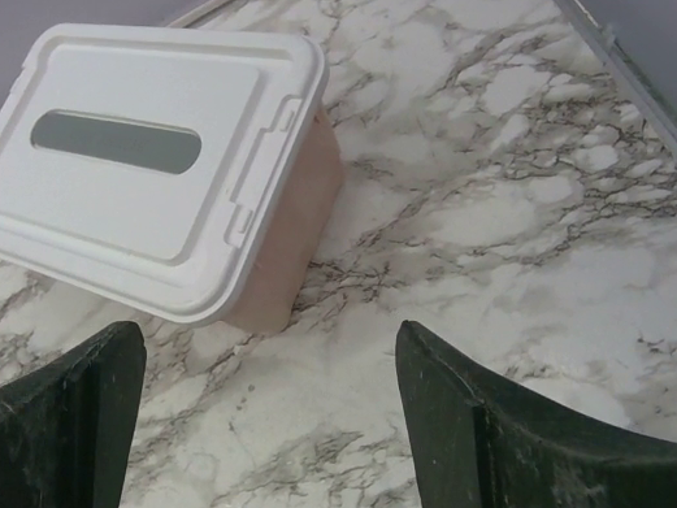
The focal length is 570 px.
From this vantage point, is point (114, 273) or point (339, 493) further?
point (339, 493)

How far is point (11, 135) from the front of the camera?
1.448 feet

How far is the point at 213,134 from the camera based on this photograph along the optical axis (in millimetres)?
376

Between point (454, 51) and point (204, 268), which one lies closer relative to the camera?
point (204, 268)

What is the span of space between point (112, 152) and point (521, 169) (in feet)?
1.054

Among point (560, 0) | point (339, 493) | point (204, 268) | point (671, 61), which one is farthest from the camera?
point (560, 0)

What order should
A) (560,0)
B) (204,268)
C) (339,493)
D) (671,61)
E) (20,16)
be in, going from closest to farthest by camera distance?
(204,268) < (339,493) < (671,61) < (560,0) < (20,16)

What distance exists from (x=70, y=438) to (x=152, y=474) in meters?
0.416

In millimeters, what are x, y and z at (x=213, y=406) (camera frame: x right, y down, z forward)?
(-107, 130, 472)

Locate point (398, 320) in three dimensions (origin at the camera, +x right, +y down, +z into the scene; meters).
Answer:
(0.046, 0.053, 0.455)

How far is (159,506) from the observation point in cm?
45.3

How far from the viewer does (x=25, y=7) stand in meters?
0.604

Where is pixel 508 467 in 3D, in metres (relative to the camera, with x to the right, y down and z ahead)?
(0.022, 0.028, 0.075)

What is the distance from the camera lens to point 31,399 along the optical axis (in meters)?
0.087

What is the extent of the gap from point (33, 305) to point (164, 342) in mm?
178

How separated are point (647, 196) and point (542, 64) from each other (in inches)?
5.83

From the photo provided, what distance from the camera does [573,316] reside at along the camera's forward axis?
420 mm

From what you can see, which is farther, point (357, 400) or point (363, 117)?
point (363, 117)

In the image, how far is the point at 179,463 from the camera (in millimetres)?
461

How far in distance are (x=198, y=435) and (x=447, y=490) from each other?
1.331ft

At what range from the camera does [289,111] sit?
37.0 cm

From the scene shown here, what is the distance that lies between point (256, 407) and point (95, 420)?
36.7 cm

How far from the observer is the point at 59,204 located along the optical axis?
0.395 m
